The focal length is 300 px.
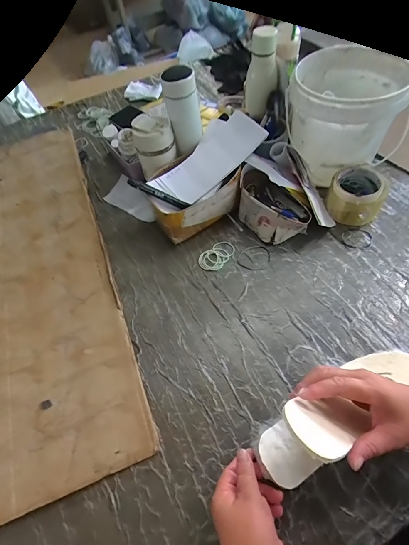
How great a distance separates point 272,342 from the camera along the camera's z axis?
1.601 feet

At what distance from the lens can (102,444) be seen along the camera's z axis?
1.365 ft

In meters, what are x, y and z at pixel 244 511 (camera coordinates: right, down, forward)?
(0.040, 0.244, 0.305)

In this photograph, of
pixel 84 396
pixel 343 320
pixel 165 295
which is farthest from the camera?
pixel 165 295

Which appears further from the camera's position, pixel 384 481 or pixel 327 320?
pixel 327 320

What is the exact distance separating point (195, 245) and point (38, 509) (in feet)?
1.541

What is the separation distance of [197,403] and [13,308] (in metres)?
0.365

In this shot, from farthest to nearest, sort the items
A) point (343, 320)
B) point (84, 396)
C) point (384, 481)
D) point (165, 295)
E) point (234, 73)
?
point (234, 73) > point (165, 295) > point (343, 320) > point (84, 396) > point (384, 481)

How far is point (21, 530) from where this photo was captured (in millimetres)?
373

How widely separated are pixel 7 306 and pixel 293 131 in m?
0.646

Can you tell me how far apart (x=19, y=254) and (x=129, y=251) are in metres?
0.214

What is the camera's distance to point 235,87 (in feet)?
2.795

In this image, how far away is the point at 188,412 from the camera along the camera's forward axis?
0.440 m

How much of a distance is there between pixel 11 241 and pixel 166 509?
1.821ft

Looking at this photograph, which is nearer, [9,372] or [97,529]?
[97,529]

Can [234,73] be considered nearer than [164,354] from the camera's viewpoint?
No

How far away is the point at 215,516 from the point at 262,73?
712mm

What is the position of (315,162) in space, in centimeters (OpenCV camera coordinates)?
(22.1, -21.9, 59.6)

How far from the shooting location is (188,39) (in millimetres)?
1206

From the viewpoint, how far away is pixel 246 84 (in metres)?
0.638

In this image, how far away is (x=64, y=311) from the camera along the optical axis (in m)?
0.526

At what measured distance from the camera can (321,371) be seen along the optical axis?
0.346m

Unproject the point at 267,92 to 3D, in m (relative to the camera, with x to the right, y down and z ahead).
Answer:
(0.128, -0.364, 0.605)
